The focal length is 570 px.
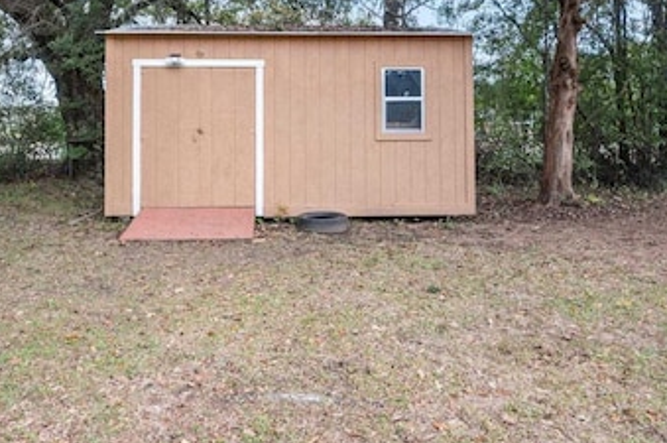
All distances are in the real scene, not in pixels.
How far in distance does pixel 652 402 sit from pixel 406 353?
1.09 meters

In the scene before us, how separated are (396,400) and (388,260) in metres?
2.57

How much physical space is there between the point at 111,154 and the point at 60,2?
362cm

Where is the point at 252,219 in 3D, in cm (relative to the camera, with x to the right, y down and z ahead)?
(-92, -4, 636)

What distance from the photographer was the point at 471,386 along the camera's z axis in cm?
284

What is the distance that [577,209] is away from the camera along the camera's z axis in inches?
308

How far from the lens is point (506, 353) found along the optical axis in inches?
128

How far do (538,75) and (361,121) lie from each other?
4143 mm

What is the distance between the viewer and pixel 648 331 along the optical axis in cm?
363

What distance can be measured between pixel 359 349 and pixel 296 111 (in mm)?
4090

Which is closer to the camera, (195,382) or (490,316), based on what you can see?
(195,382)

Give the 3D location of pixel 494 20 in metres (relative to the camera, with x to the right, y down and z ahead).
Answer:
(2.63, -3.34, 9.42)

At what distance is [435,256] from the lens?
212 inches

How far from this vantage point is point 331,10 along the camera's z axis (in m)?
10.3

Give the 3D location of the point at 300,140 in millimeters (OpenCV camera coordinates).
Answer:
(-422, -983, 6790)

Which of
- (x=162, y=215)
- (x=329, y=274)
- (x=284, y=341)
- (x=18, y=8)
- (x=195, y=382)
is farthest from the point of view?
(x=18, y=8)

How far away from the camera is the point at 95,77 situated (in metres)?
8.46

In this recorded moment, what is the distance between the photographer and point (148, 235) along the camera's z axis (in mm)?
5655

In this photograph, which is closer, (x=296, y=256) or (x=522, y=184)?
(x=296, y=256)

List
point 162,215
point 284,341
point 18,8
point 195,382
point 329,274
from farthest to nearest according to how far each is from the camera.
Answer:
point 18,8 > point 162,215 > point 329,274 > point 284,341 > point 195,382

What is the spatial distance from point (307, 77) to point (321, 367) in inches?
175

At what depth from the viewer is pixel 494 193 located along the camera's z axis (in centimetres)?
897

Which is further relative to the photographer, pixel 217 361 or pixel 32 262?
pixel 32 262
